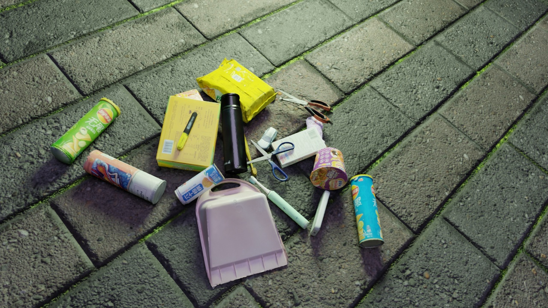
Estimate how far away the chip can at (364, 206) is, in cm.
116.9
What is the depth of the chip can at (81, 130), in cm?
113.4
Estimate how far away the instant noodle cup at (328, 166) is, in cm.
121.3
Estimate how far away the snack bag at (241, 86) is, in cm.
131.8
